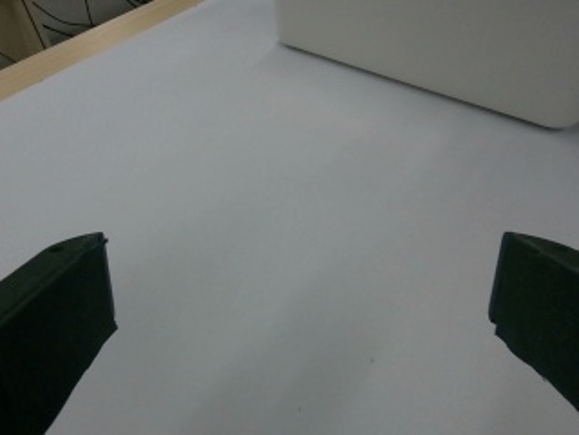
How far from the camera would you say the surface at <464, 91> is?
Estimated at 31.8cm.

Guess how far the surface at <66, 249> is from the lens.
The surface at <66, 249> sits about 7.9cm away.

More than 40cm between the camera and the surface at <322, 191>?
no

